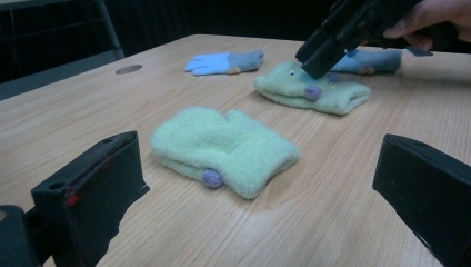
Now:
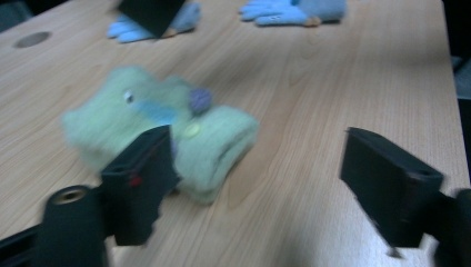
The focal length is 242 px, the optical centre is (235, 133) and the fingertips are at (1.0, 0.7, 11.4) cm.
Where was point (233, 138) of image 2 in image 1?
[277, 157]
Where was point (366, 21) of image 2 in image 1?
[422, 73]
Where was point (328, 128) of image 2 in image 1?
[373, 156]
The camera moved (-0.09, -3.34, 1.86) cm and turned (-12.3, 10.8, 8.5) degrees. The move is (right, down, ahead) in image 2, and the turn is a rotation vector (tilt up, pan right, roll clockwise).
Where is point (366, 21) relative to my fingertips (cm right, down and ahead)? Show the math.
Match in image 1: (422, 73)
Lens distortion: small
Corrected for the turn = (422, 73) rotated by (12.3, -10.8, -8.5) degrees = (356, 1)
Parallax in y = 1 − 21 = -20 px
Pixels from centre = 1 − 133 = -132 px
Depth = (focal length × move down − pixels from centre × move ahead) / parallax = (242 × (-3.34) − (-132) × 1.86) / (-20) = (-808.28 − (-245.52)) / (-20) = -562.76 / (-20) = 28.1 cm
Right of the camera = (x − centre x) × depth / focal length = (366 − 235) × 28.1 / 242 = 15.2 cm
Down from the camera = (y − centre y) × depth / focal length = (21 − 133) × 28.1 / 242 = -13.0 cm
From the fingertips = (right, down, depth) − fingertips = (15.2, -13.0, 28.1) − (1.0, 0.7, 11.4) = (14.2, -13.7, 16.7) cm
Between the fingers? no
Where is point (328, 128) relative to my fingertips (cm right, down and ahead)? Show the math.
Match in image 1: (373, 156)
Lens distortion: small
Corrected for the turn = (373, 156) rotated by (12.3, -10.8, -8.5) degrees = (317, 88)
Parallax in y = 88 − 128 = -40 px
Pixels from centre = 88 − 133 = -45 px
Depth = (focal length × move down − pixels from centre × move ahead) / parallax = (242 × (-3.34) − (-45) × 1.86) / (-40) = (-808.28 − (-83.7)) / (-40) = -724.58 / (-40) = 18.1 cm
Right of the camera = (x − centre x) × depth / focal length = (328 − 235) × 18.1 / 242 = 7.0 cm
Down from the camera = (y − centre y) × depth / focal length = (128 − 133) × 18.1 / 242 = -0.4 cm
From the fingertips = (right, down, depth) − fingertips = (7.0, -0.4, 18.1) − (1.0, 0.7, 11.4) = (6.0, -1.1, 6.7) cm
Between the fingers? no
